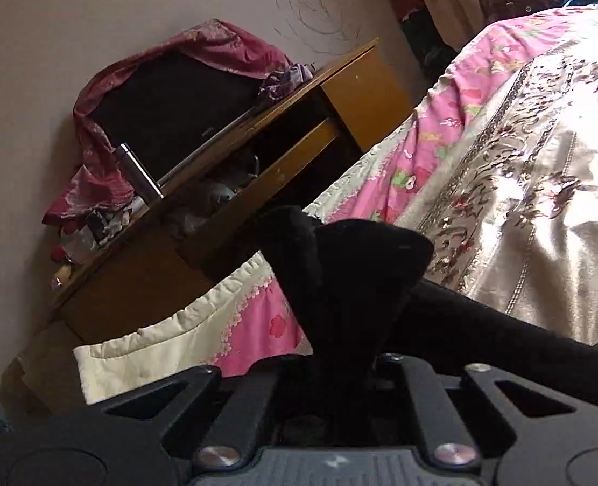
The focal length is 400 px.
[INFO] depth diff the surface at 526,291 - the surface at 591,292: 5.0 centimetres
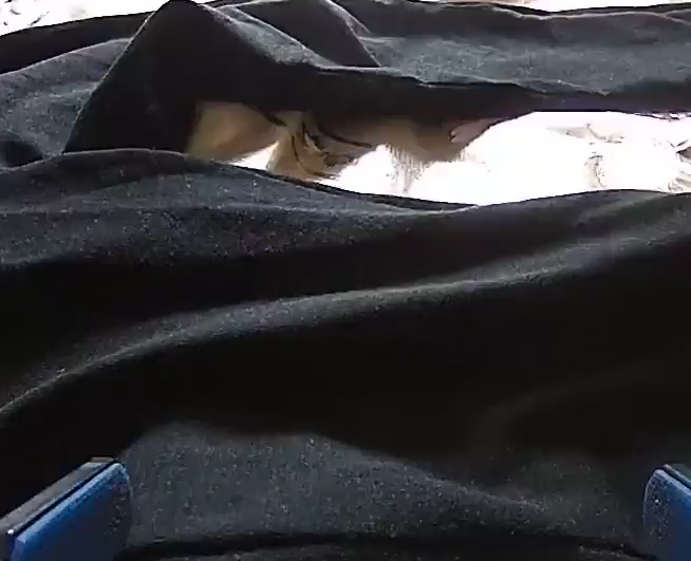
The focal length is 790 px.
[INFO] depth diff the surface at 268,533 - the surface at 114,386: -5.2 centimetres
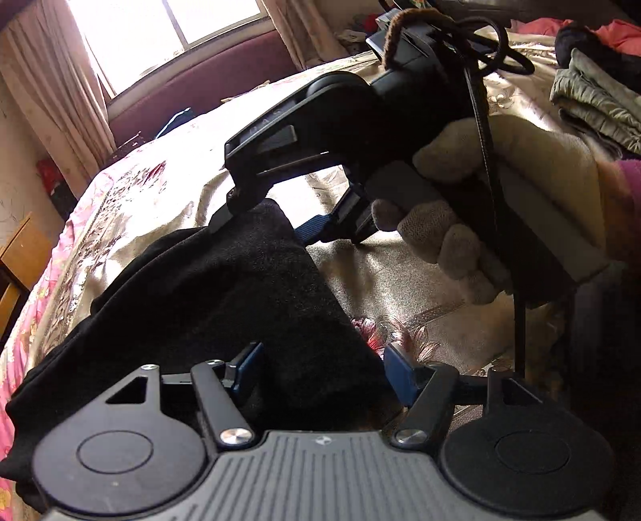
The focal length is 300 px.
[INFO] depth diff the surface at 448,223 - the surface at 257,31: -140.5 centimetres
